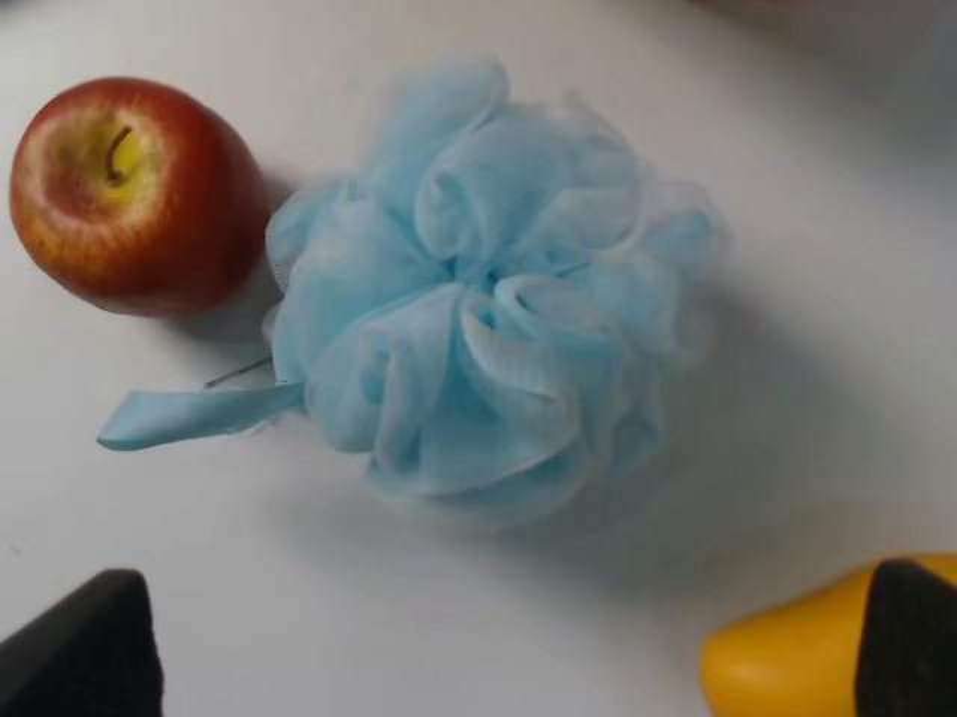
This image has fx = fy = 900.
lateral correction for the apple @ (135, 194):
left
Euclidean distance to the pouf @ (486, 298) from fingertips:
13 centimetres
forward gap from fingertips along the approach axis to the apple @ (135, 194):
18 centimetres
